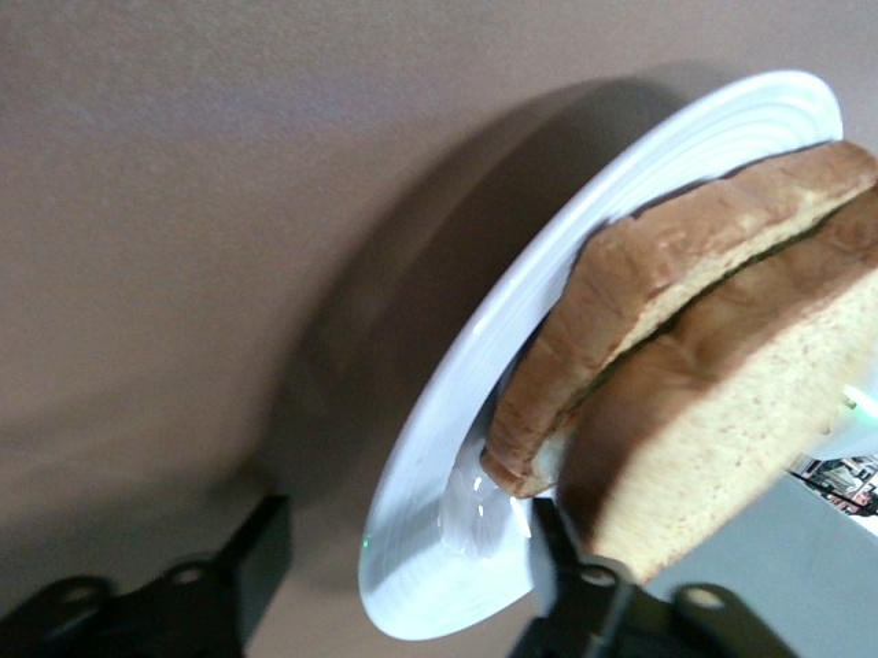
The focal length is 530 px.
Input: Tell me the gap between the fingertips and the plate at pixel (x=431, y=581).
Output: about 2.1 centimetres
